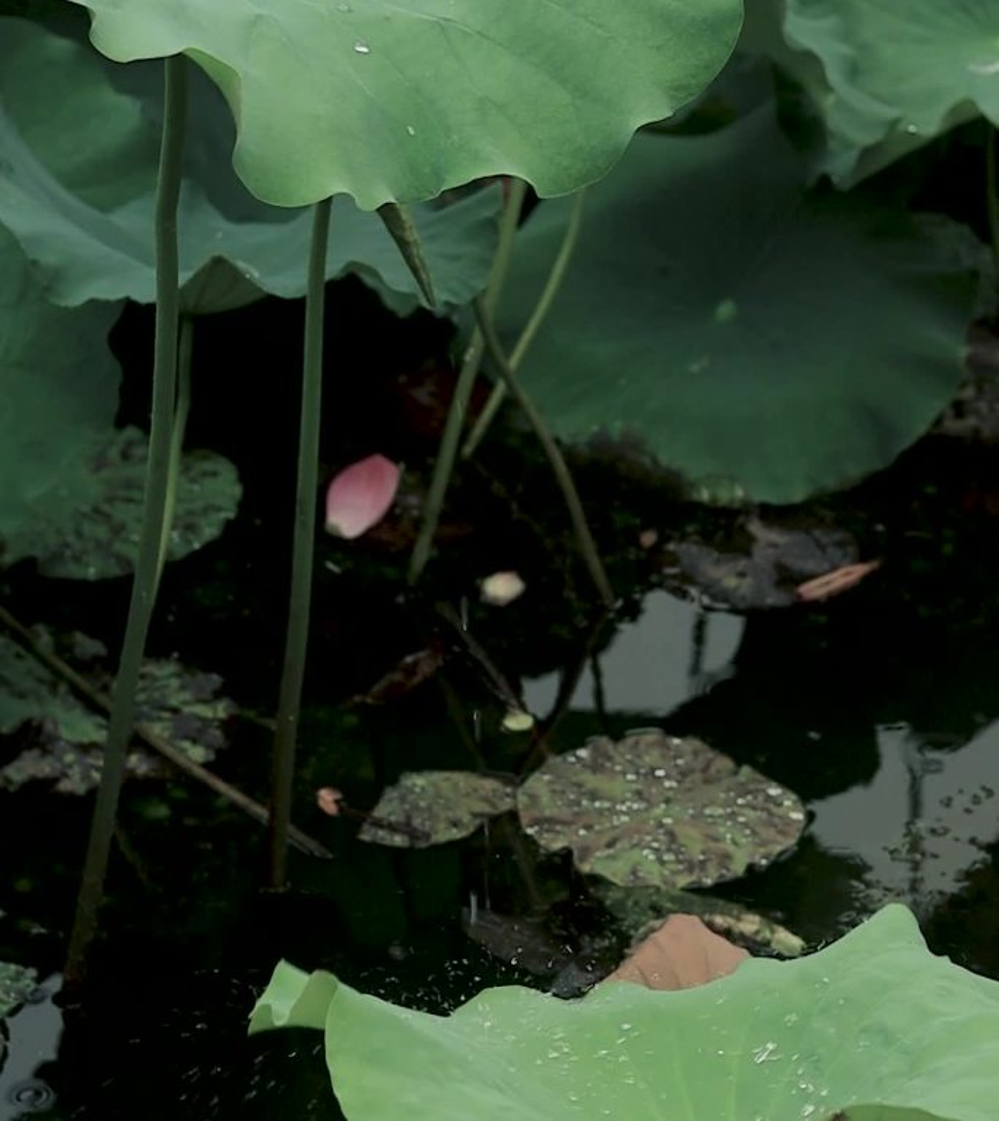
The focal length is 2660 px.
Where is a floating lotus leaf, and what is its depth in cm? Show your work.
Position in the image: (741, 317)
Opposite edges: (513, 273), (960, 361)
Size in pixels = sqrt((960 - 513)^2 + (361 - 273)^2) = 456 px
Actual size ≈ 49.9 cm
Distance from the camera = focal length * actual size / size in pixels = 2660 * 49.9 / 456 = 291.1 cm
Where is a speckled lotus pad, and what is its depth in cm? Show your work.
Position in the image: (657, 812)
Opposite edges: (517, 797), (804, 826)
Size in pixels = sqrt((804 - 517)^2 + (826 - 797)^2) = 288 px
Actual size ≈ 25.9 cm
Distance from the camera = focal length * actual size / size in pixels = 2660 * 25.9 / 288 = 239.2 cm
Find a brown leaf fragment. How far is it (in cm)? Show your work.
Position in the image: (679, 956)
Opposite edges: (605, 978), (745, 950)
Size in pixels = sqrt((745 - 605)^2 + (978 - 950)^2) = 143 px
Actual size ≈ 11.6 cm
Distance from the camera = focal length * actual size / size in pixels = 2660 * 11.6 / 143 = 215.8 cm
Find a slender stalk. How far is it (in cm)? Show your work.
Position in the image: (154, 523)
Opposite edges: (73, 983), (183, 63)
Size in pixels = sqrt((183 - 73)^2 + (983 - 63)^2) = 927 px
Actual size ≈ 71.6 cm
Distance from the camera = focal length * actual size / size in pixels = 2660 * 71.6 / 927 = 205.5 cm
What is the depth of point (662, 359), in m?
2.89
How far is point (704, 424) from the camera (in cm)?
284.7
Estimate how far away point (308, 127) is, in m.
1.74
